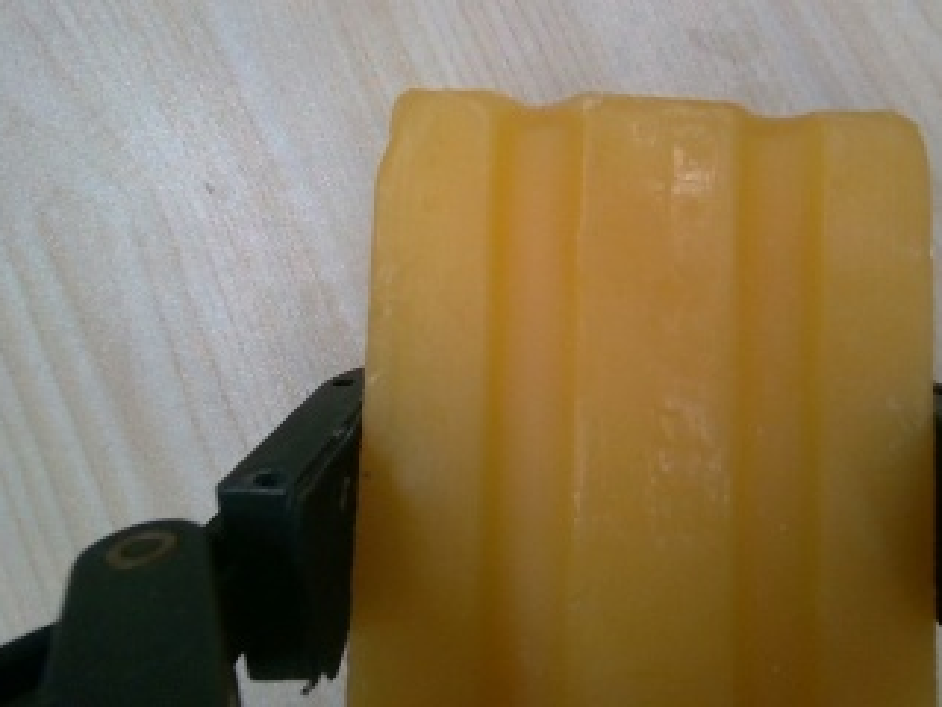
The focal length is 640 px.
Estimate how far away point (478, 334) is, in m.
0.073
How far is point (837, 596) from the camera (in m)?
0.074
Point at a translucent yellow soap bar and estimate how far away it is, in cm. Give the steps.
Position in the image: (643, 540)
Edge pixels: (366, 399), (928, 399)
Apparent size = 928 - 366 = 562 px
Real size ≈ 6.6 cm
Depth = focal length × real size / apparent size = 640 × 6.6 / 562 = 7.5 cm
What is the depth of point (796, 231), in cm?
7.5
